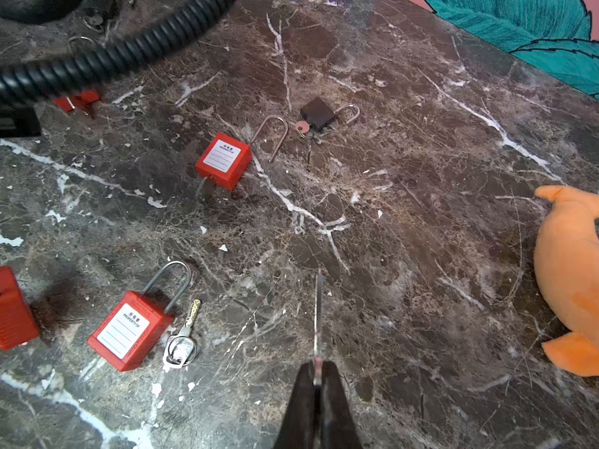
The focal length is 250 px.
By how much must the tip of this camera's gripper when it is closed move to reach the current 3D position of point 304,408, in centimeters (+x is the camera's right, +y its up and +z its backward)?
(-0.3, 0.7, 2.6)

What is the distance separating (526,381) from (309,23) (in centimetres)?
47.2

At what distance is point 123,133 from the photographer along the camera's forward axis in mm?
302

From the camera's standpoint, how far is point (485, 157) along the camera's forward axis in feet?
0.957

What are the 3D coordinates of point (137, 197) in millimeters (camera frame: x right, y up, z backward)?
(-165, 26, -273)

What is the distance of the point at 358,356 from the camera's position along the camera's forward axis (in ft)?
0.716

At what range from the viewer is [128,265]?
0.815 feet

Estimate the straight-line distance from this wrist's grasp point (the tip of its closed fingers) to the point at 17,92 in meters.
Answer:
0.129

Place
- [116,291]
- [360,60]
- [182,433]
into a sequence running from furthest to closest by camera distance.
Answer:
[360,60], [116,291], [182,433]

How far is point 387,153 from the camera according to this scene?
29.4 cm

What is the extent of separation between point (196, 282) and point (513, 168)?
371 millimetres

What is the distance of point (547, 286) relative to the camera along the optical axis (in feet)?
0.711

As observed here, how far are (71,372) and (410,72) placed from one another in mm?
474

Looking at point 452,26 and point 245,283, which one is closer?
point 245,283

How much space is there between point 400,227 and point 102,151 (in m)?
0.333

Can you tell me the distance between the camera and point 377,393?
208 mm

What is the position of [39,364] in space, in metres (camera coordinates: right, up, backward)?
(-0.214, -0.108, -0.219)

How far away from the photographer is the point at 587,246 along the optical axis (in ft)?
0.665

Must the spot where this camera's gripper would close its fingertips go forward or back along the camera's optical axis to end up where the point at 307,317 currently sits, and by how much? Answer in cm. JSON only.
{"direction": "forward", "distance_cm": 13.7}

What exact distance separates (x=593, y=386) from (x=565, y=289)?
90 mm

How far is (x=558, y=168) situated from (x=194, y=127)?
436 mm

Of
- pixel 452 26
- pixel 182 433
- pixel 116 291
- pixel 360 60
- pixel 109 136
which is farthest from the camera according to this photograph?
pixel 452 26

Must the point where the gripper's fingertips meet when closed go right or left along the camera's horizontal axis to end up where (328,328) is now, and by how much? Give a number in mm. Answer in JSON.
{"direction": "right", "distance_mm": 22}

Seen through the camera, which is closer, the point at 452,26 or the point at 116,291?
the point at 116,291

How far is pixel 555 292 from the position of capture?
0.211 metres

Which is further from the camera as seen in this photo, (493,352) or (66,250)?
(66,250)

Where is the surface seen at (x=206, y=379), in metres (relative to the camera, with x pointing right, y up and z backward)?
(-0.077, -0.121, -0.214)
